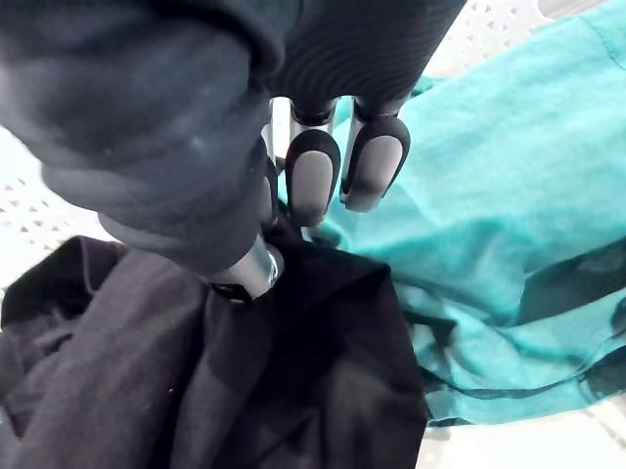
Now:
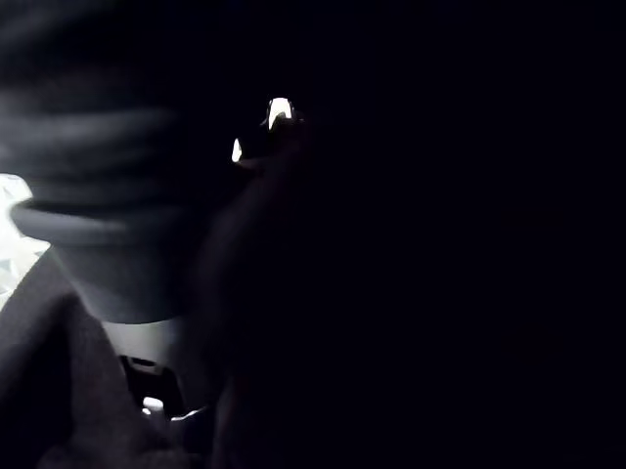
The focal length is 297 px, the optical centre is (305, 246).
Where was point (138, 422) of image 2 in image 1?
on the gripper
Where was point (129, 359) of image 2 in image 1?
on the gripper
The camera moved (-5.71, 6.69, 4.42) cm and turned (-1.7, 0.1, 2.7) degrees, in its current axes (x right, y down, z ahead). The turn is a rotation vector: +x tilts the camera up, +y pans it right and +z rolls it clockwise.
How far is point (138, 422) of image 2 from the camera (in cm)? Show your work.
In image 1: it moves with the camera, so can't triangulate
Depth by eye: about 9.7 cm
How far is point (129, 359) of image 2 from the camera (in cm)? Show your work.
In image 1: it moves with the camera, so can't triangulate
Depth by eye: about 7.0 cm
